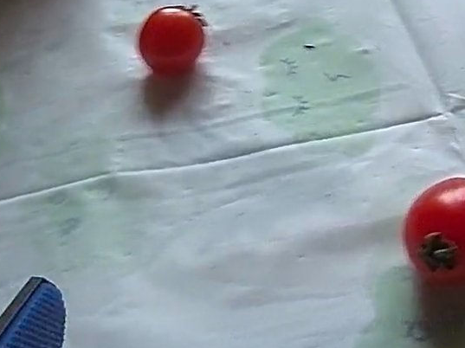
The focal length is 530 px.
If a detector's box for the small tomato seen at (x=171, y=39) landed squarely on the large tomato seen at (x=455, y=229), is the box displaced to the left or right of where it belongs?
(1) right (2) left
1
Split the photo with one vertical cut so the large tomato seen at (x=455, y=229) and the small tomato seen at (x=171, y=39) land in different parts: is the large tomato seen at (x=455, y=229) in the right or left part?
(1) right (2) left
1
